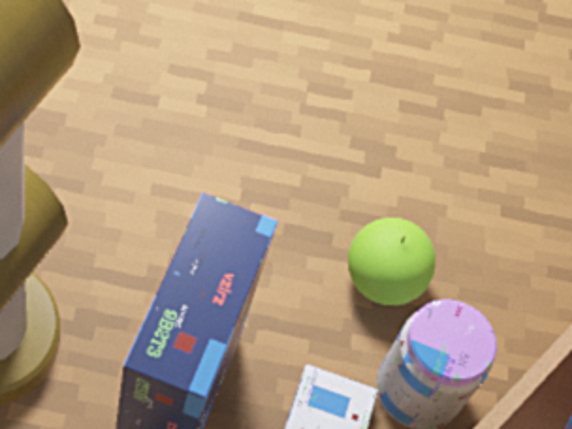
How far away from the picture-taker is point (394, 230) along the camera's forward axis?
109.2 cm

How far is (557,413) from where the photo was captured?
1.105 m

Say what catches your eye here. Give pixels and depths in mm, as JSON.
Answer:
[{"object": "jar", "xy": [435, 364], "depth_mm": 985}, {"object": "box", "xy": [189, 339], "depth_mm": 846}]

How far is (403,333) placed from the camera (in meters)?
1.015

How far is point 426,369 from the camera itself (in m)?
0.985
